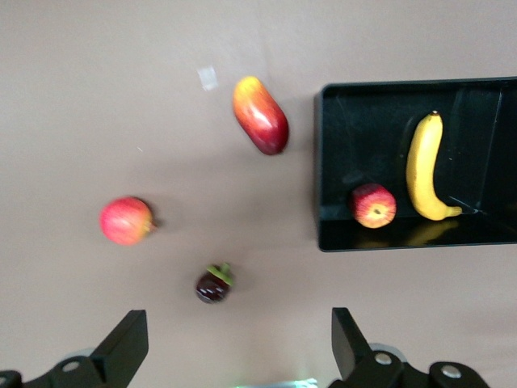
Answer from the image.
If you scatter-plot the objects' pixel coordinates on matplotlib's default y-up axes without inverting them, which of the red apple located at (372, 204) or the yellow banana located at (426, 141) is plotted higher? the red apple
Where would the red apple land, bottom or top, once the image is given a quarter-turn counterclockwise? top
